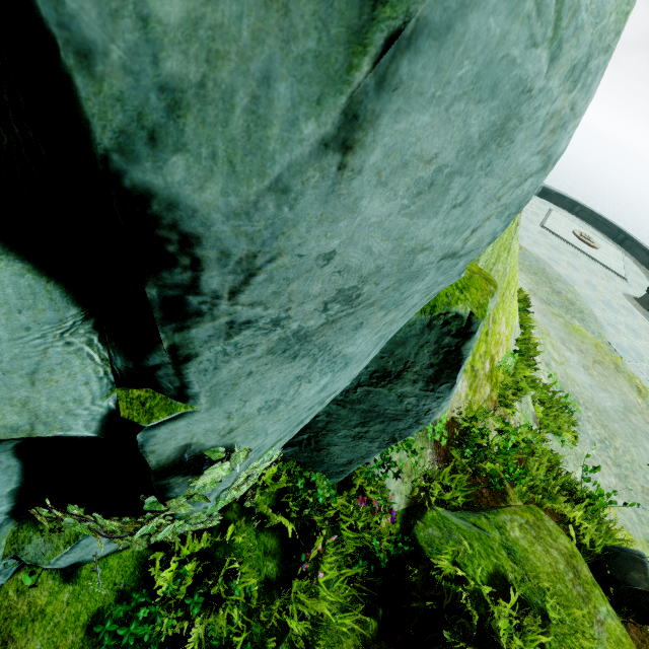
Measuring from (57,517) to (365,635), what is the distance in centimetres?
316

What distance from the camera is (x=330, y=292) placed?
1262mm

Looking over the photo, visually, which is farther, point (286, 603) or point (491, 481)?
point (491, 481)

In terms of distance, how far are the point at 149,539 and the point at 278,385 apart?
1865mm

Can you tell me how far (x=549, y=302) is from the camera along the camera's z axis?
474 inches

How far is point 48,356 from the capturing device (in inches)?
45.7

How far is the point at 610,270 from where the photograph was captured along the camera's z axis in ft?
62.8

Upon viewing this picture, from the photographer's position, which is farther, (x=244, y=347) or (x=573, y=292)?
(x=573, y=292)

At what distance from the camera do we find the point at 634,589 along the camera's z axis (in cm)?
397

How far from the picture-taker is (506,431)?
16.0 feet

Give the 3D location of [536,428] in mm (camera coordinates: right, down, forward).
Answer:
(4319, 2113, 6598)

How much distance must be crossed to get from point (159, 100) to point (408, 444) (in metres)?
4.48

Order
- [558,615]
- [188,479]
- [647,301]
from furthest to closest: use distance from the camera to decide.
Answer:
[647,301], [558,615], [188,479]

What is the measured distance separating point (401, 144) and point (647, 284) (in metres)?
27.5

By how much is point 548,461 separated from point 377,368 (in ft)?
17.9

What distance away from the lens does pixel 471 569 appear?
3.65m

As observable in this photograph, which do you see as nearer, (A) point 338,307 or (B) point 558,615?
(A) point 338,307

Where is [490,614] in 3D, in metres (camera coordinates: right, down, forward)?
(1.58, 2.77, 3.10)

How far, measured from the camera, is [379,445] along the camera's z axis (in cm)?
349

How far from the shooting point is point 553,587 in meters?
3.76

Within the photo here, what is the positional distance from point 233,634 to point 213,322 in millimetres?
3203

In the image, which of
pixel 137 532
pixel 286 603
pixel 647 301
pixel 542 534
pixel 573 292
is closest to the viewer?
pixel 137 532

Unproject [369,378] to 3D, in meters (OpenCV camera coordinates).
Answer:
(0.39, 0.47, 2.81)
